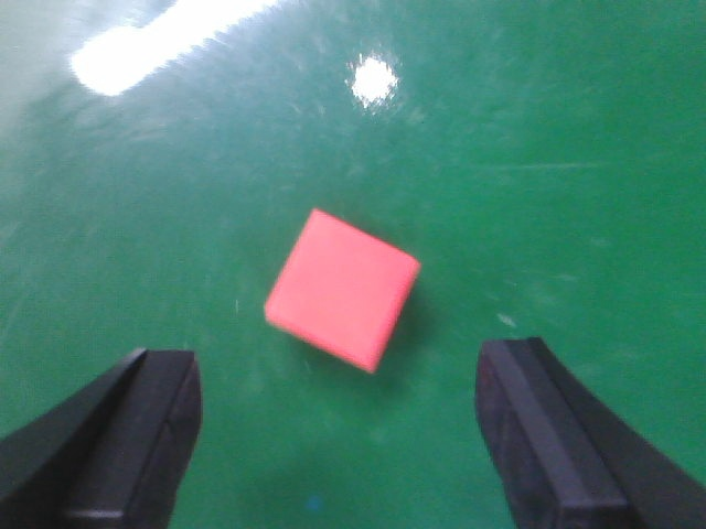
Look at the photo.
* **camera depth of the red block at pixel (x=343, y=289) (millimeters):** 171
* **camera depth of pixel (x=427, y=223) (millimeters):** 206
* **camera depth of pixel (x=574, y=86) (millimeters):** 210
* **camera depth of pixel (x=618, y=97) (millimeters):** 209
